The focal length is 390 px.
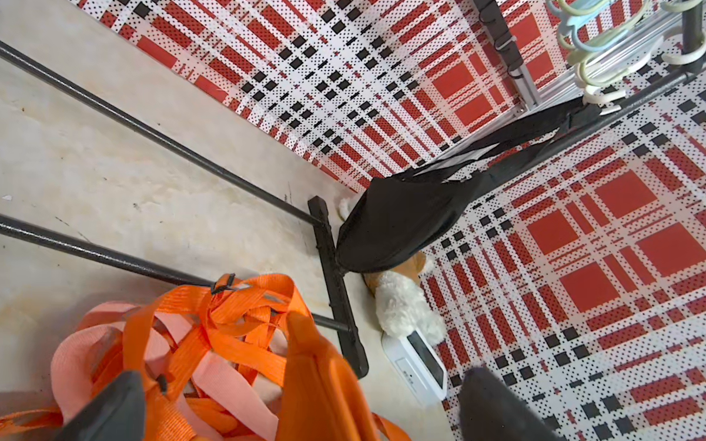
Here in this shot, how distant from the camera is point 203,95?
649 millimetres

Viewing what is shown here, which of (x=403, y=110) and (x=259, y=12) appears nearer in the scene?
(x=259, y=12)

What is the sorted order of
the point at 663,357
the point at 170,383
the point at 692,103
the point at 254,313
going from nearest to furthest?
the point at 170,383
the point at 254,313
the point at 663,357
the point at 692,103

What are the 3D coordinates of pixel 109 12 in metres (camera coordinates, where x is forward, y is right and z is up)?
(0.535, -0.376, 0.299)

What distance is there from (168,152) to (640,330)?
2.664 ft

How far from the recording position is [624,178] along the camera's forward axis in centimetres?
83.5

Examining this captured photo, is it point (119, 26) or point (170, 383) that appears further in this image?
point (119, 26)

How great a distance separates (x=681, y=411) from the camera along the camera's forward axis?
0.718m

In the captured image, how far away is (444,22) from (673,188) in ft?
1.624

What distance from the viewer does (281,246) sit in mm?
635

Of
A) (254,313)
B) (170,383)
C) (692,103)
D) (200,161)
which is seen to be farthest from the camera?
(692,103)

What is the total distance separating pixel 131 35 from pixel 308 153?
17.46 inches

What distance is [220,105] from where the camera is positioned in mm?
679

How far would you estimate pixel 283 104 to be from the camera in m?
0.782

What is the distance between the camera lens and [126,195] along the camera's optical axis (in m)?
0.419

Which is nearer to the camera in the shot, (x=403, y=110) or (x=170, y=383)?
(x=170, y=383)

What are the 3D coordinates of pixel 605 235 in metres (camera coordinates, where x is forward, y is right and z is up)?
(0.828, 0.467, -0.018)

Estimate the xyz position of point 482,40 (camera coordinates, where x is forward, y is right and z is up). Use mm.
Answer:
(777, 249, 331)

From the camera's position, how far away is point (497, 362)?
872 millimetres

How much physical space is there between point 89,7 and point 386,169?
723 millimetres

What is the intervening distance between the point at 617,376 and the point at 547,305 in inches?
5.52

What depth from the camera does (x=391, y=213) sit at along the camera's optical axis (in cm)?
66.2

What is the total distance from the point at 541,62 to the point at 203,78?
2.302 ft
